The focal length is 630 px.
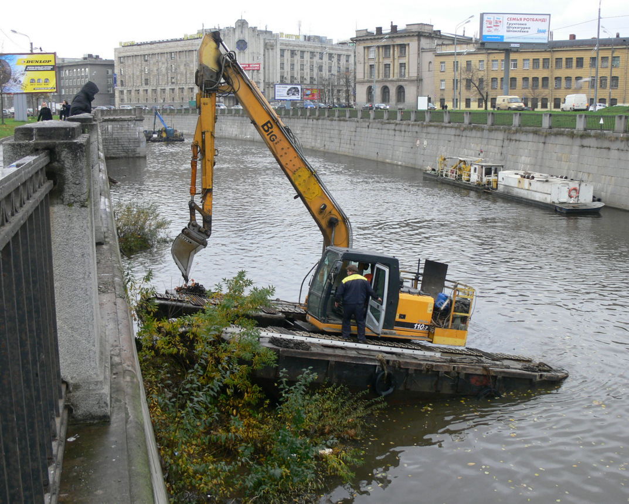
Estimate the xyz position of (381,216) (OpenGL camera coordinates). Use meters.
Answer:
(2.98, 1.55, -27.69)

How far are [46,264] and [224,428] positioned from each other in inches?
183

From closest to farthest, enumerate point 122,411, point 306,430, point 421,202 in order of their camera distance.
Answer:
point 122,411
point 306,430
point 421,202

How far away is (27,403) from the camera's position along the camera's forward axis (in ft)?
11.1

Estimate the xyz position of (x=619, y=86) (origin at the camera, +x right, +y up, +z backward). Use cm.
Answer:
(3459, 1872, -7100)

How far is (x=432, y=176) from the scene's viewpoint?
4059 centimetres

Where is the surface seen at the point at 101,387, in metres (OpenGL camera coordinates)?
(-1.60, -1.01, -4.70)

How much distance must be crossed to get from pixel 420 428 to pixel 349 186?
28.7 meters

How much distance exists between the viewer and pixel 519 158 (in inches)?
1471

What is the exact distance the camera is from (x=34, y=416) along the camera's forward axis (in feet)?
11.1

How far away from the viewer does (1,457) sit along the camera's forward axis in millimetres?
2816

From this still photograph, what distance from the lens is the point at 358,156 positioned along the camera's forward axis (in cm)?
5691

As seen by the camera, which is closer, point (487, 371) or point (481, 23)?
point (487, 371)

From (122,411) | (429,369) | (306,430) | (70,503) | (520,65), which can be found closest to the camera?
(70,503)

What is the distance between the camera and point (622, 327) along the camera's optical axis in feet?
47.5

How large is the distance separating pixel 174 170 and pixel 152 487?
41576 millimetres

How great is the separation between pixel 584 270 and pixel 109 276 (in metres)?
15.7

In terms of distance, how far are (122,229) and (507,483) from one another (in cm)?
1526

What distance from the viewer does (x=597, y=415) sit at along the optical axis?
1059cm

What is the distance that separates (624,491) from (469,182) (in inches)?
1173

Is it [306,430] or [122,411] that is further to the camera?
[306,430]

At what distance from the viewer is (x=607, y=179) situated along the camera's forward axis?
30.6m

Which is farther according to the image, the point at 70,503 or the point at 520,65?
the point at 520,65
